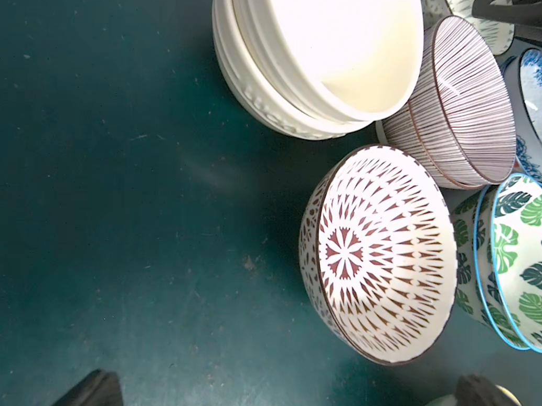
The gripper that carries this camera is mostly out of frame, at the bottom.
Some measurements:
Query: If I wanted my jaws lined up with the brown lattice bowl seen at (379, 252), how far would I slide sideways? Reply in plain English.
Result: It's 6.1 centimetres right.
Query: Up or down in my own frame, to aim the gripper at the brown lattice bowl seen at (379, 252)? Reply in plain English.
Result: Shift down.
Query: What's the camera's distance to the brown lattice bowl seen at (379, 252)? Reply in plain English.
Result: 23.7 centimetres, roughly.
